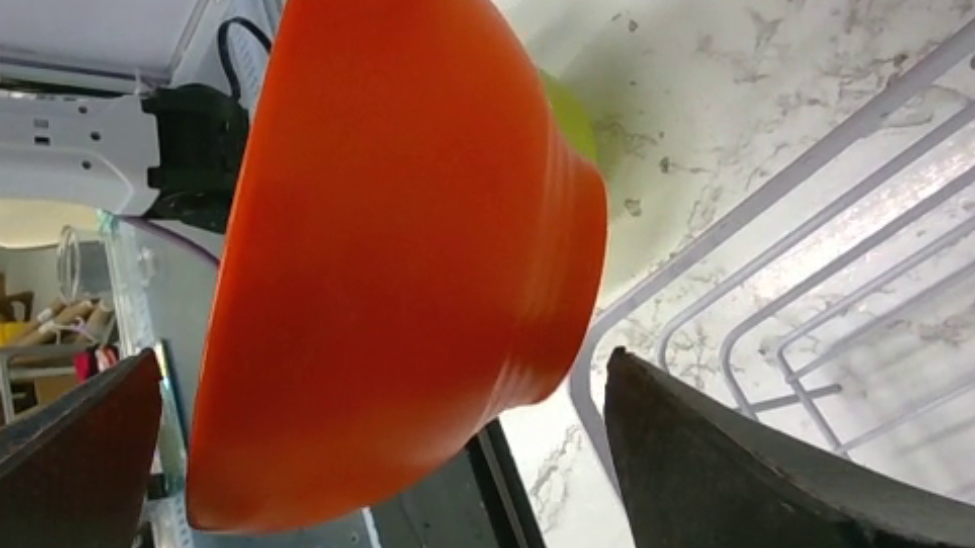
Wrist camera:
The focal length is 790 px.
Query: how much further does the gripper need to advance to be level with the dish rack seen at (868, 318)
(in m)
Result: 0.090 metres
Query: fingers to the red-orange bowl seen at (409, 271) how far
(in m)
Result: 0.051 metres
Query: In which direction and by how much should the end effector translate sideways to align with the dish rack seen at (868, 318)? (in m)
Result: 0.178 metres to the right
